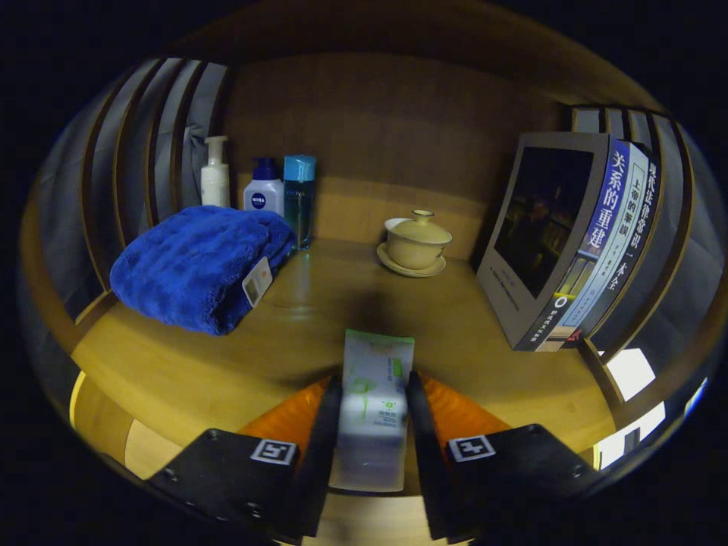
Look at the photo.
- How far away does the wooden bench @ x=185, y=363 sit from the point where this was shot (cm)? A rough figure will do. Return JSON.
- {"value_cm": 16}
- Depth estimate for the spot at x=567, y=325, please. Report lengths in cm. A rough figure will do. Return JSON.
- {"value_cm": 19}
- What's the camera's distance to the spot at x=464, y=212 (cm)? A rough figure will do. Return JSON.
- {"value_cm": 37}
